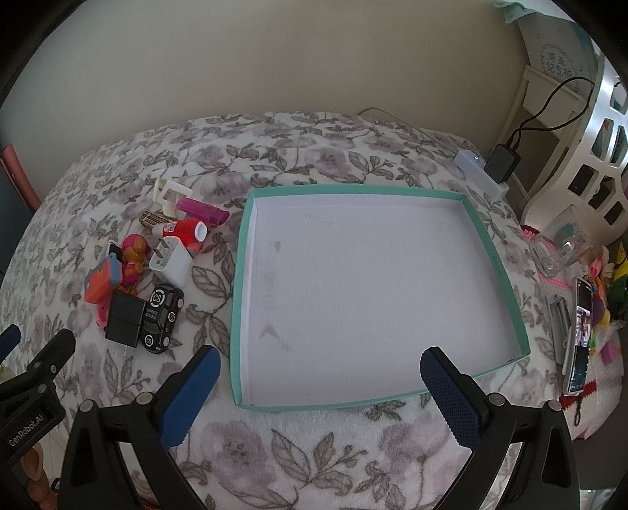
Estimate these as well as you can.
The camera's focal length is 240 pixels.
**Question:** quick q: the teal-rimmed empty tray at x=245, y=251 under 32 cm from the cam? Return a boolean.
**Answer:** True

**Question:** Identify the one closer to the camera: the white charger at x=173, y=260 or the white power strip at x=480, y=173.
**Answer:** The white charger

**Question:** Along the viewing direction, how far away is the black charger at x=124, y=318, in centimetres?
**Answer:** 17.9 cm

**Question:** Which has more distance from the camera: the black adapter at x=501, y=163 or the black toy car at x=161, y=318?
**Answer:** The black adapter

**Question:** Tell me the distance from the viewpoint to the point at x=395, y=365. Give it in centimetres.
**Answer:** 20.1 cm

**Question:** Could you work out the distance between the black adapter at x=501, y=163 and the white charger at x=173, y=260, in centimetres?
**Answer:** 49.0 cm

